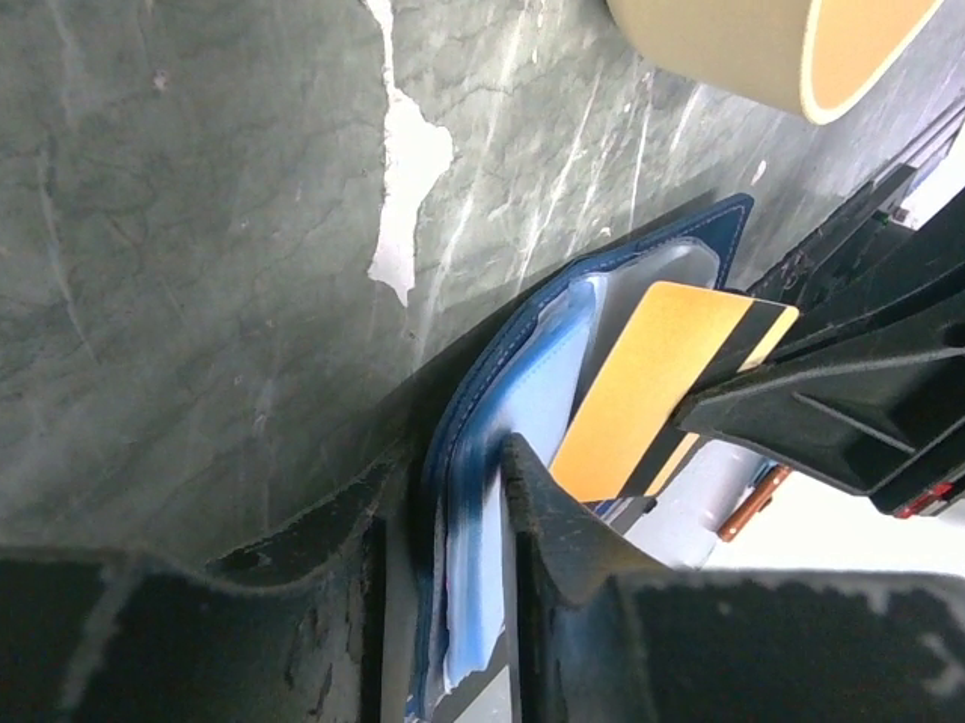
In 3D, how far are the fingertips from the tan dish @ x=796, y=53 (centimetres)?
9.8 cm
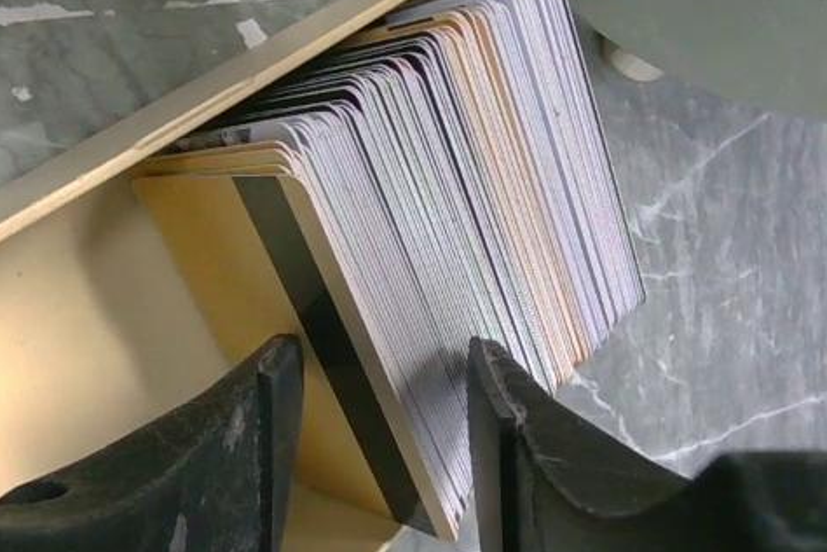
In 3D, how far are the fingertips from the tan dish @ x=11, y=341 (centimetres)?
7.3 cm
